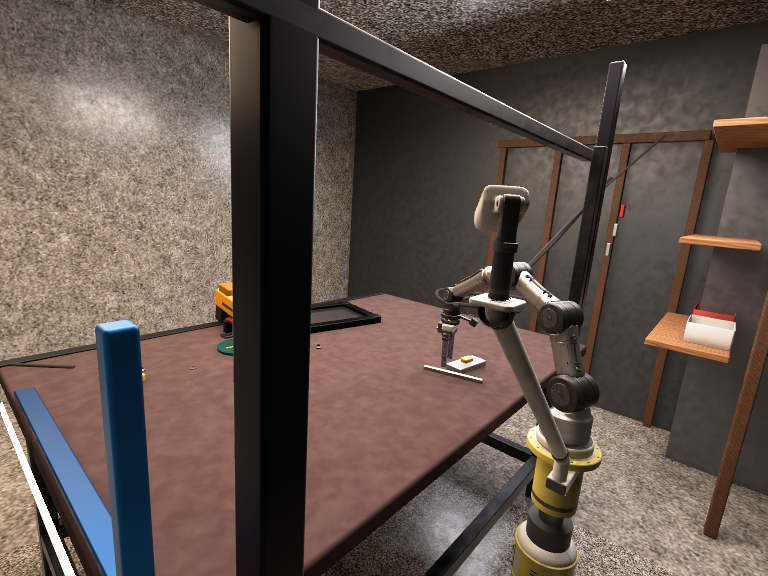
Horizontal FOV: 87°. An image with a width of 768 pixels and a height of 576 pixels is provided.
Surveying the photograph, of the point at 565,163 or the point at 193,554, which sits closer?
the point at 193,554

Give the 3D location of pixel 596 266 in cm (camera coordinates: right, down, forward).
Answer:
(159.3, -16.1, 302.6)

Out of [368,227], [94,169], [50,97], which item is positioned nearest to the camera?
[50,97]

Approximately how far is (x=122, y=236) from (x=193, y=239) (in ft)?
1.694

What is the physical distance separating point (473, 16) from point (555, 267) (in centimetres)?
186.7

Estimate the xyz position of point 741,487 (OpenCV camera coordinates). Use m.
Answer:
(2.027, 1.131, 2.289)

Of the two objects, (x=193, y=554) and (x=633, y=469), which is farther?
(x=633, y=469)

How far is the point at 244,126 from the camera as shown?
0.448 metres

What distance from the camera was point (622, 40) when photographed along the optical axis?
2.687m

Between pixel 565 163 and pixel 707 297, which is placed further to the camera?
pixel 565 163

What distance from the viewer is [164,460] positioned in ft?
2.966

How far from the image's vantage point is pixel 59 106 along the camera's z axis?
256.2 cm

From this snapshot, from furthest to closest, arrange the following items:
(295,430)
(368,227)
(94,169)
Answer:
(368,227)
(94,169)
(295,430)

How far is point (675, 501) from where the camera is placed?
2.138 meters

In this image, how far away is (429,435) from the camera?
42.19 inches

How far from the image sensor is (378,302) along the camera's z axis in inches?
96.45

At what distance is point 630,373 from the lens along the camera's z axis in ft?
9.709

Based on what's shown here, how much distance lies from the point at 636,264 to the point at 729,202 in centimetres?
73.2

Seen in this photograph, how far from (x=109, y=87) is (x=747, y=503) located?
4.597 m

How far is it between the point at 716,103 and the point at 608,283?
127.0 centimetres

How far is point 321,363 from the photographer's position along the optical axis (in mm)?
1491

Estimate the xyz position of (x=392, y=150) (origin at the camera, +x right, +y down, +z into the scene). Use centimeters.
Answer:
(8.8, -141.6, 415.7)

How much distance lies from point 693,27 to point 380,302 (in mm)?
2521
